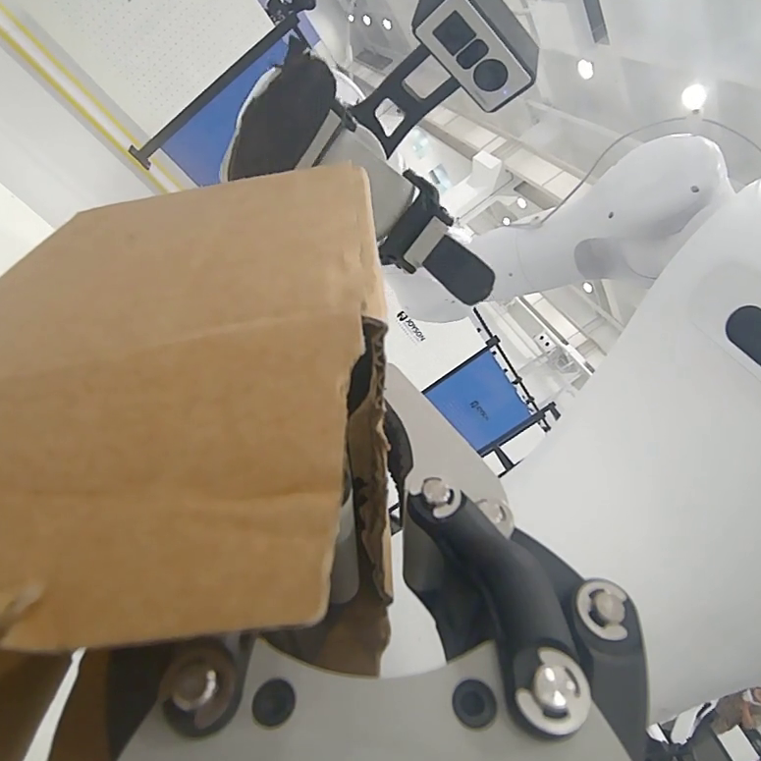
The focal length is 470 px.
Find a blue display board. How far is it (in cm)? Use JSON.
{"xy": [475, 397], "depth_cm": 406.8}
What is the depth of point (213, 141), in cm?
260.7
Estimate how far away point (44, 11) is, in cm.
207.2
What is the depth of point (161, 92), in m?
2.42
